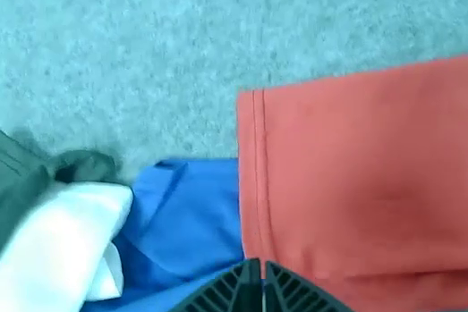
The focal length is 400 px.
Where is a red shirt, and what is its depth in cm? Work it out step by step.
Location: (403, 173)
Endpoints: (396, 68), (433, 311)
Size in the image = √((433 − 396)² + (311 − 68)²) = 246 px
Physical size ≈ 15.2 cm
Distance = focal length × physical size / size in the image = 400 × 15.2 / 246 = 24.7 cm
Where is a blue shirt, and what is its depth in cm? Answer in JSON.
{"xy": [180, 245], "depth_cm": 25.6}
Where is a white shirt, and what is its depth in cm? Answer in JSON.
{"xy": [54, 255], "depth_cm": 22.3}
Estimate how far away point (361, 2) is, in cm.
29.0
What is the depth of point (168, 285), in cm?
25.0
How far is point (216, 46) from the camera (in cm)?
30.3
